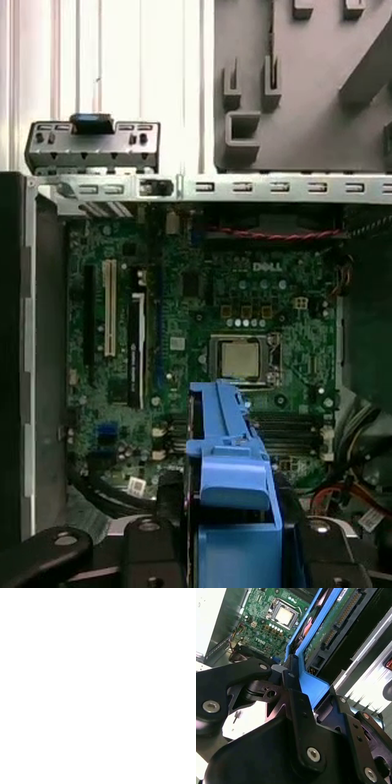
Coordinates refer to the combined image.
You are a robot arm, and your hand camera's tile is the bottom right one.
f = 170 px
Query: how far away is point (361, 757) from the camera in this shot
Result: 7.6 cm
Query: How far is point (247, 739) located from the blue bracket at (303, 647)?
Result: 11.6 cm
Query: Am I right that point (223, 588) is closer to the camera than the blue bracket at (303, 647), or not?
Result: No
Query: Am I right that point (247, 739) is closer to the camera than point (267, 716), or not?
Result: Yes
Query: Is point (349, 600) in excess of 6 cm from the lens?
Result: Yes
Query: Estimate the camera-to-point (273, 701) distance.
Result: 11.2 cm
